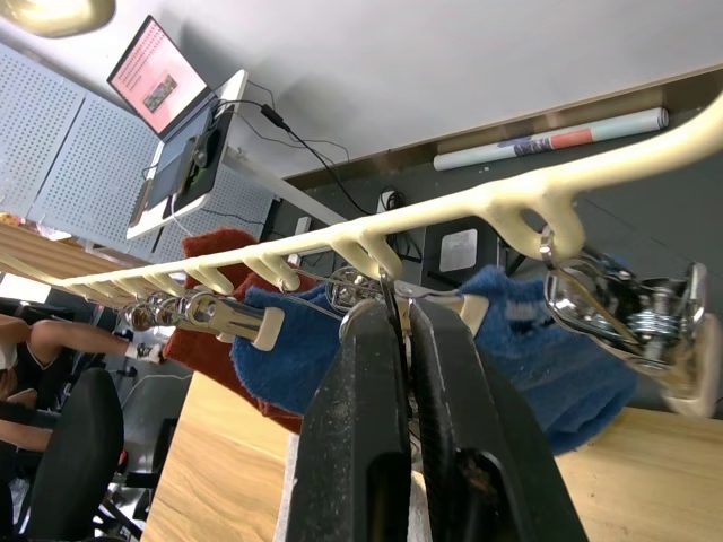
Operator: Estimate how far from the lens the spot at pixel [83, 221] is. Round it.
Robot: 1.53 m
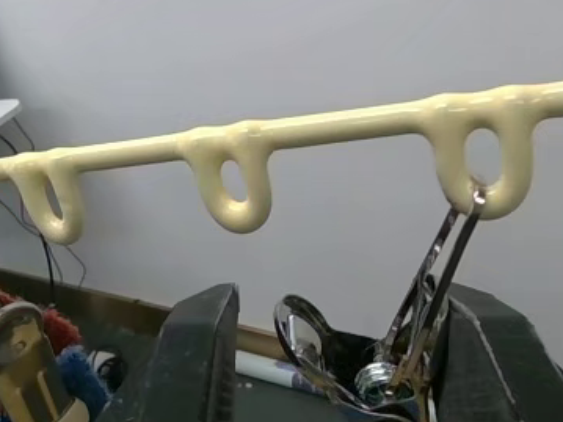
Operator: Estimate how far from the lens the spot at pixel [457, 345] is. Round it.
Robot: 0.08 m
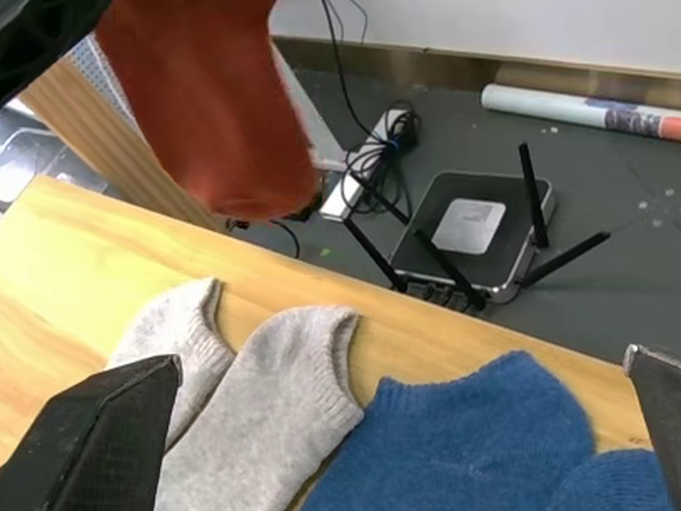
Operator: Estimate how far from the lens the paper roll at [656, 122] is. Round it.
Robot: 1.09 m
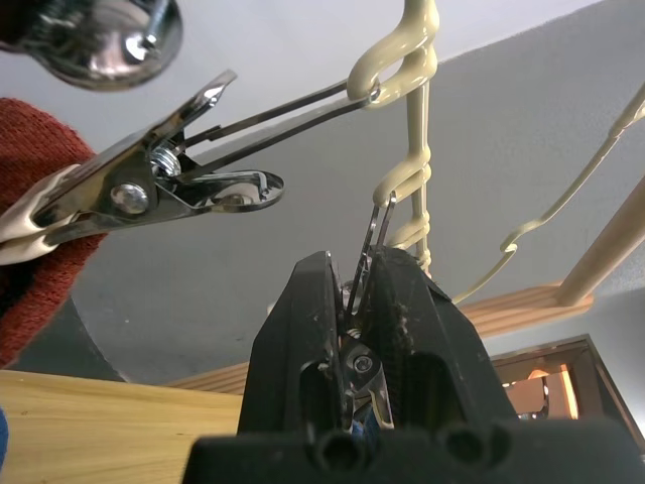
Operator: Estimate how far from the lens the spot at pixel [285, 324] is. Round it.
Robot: 0.07 m
